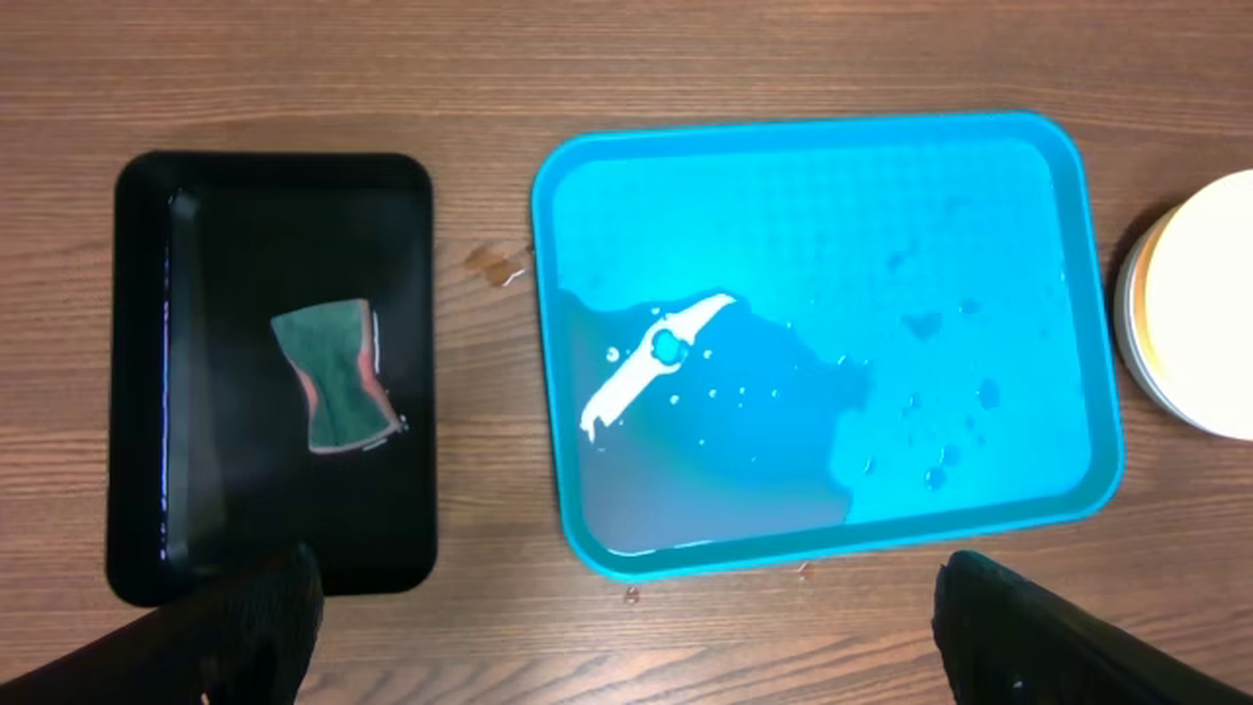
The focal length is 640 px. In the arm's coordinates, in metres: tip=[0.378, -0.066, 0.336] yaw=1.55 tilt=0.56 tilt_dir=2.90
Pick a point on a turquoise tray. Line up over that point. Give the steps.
Turquoise tray: pixel (829, 365)
Spot straight below the gripper: (560, 447)
Error right in the image ≈ 0.191 m
Error up in the image ≈ 0.058 m
Image right, in the arm's axes = (cos(yaw), sin(yaw)) = (cos(1.55), sin(1.55)) = (0.021, 1.000)
Image up, in the arm's axes = (-sin(yaw), cos(yaw)) = (-1.000, 0.021)
Move = error right · image right + error up · image up = 0.191 · (0.021, 1.000) + 0.058 · (-1.000, 0.021) = (-0.054, 0.192) m
New position = tip + move = (0.378, -0.066) + (-0.054, 0.192) = (0.324, 0.126) m
Distance to move = √((-0.054)² + 0.192²) = 0.199 m
Already lined up (within 0.02 m)? 0.199 ≥ 0.02, so no
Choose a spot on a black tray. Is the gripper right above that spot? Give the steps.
Black tray: pixel (259, 235)
Spot straight below the gripper: (560, 447)
Error right in the image ≈ -0.201 m
Error up in the image ≈ 0.137 m
Image right, in the arm's axes = (cos(yaw), sin(yaw)) = (cos(1.55), sin(1.55)) = (0.021, 1.000)
Image up, in the arm's axes = (-sin(yaw), cos(yaw)) = (-1.000, 0.021)
Move = error right · image right + error up · image up = -0.201 · (0.021, 1.000) + 0.137 · (-1.000, 0.021) = (-0.141, -0.198) m
New position = tip + move = (0.378, -0.066) + (-0.141, -0.198) = (0.237, -0.264) m
Distance to move = √((-0.141)² + (-0.198)²) = 0.243 m
Lined up (within 0.02 m)? 0.243 ≥ 0.02, so no
